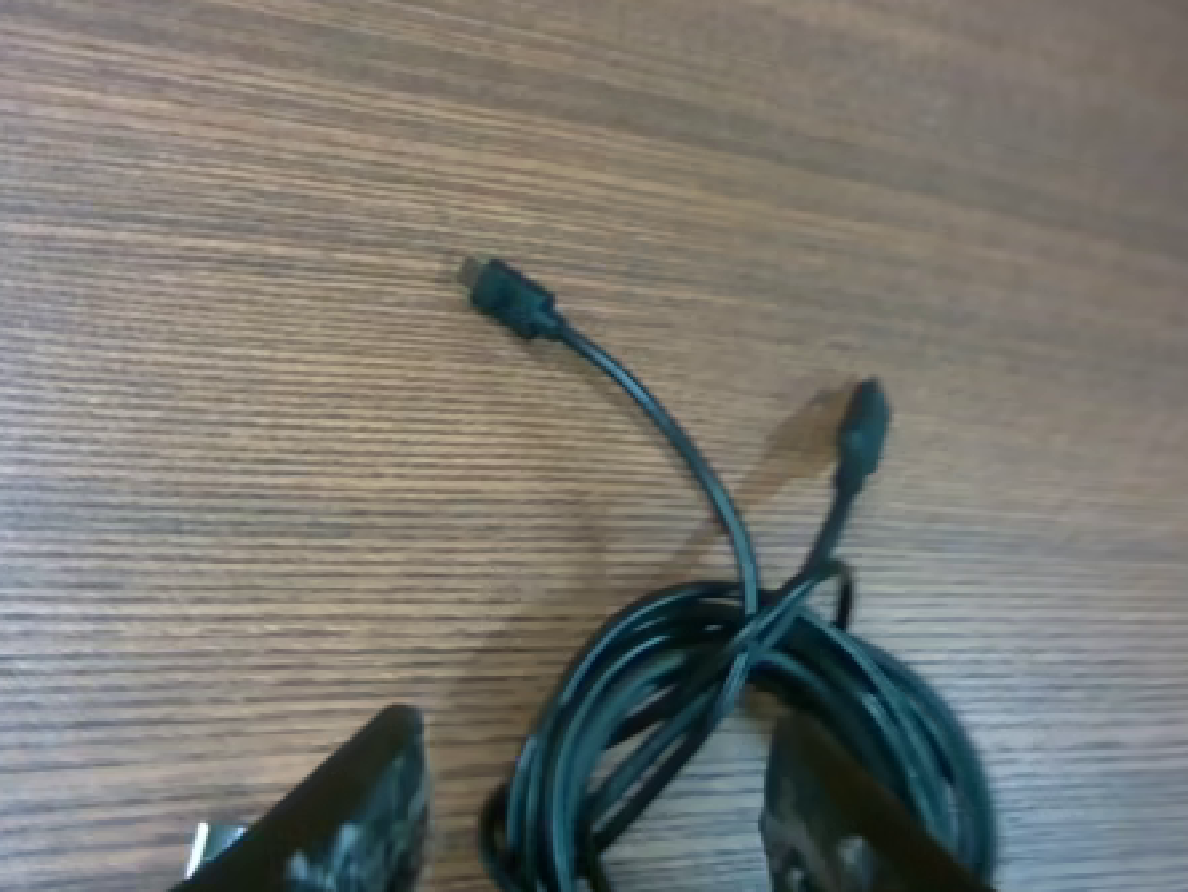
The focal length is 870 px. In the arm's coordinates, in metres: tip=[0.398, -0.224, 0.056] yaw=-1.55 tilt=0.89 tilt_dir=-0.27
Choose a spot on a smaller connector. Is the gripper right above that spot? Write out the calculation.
Smaller connector: pixel (508, 295)
Where the gripper would land: (475, 767)
Error right in the picture: about -0.001 m
Error up in the picture: about 0.091 m
Picture right, in the arm's axes = (cos(yaw), sin(yaw)) = (cos(-1.55), sin(-1.55)) = (0.021, -1.000)
Picture up, in the arm's axes = (-sin(yaw), cos(yaw)) = (1.000, 0.021)
Move = error right * picture right + error up * picture up = -0.001 * (0.021, -1.000) + 0.091 * (1.000, 0.021) = (0.091, 0.003) m
Goal = tip + move = (0.398, -0.224) + (0.091, 0.003) = (0.489, -0.221) m
Distance to move = sqrt(0.091^2 + 0.003^2) = 0.091 m
Lined up (within 0.02 m)? 0.091 >= 0.02, so no
